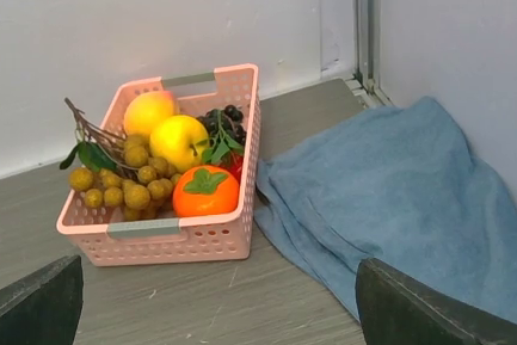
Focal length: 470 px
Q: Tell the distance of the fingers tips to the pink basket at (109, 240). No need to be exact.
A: 38 centimeters.
